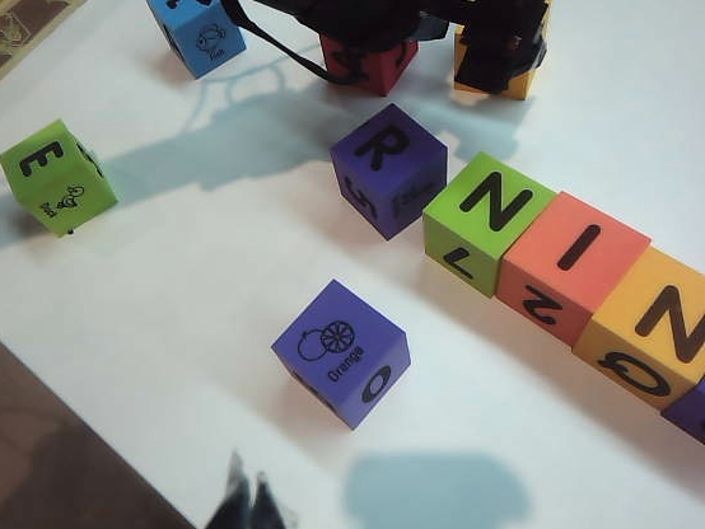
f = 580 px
[request] I need to center on the yellow block at <644, 337>. Shift left or right?
[reply] right
[request] fingertips to the red block at <378, 69>, forward component along the gripper's axis only? [centimeters]
[reply] roughly 36.4 cm
[request] In the left-right direction, how far is the red block at <378, 69> from the fingers? [centimeters]
[reply] right by 5.3 cm
[request] can u tell if the purple block at <344, 350> is left or right of gripper
[reply] right
[request] How far should I advance the hand so its fingertips are level with the yellow block at <644, 337>? [centimeters]
[reply] roughly 15.8 cm
[request] Along the gripper's pointing direction, would the purple block at <344, 350> lie beyond a 12 cm advance? (Y/N)
[reply] Y
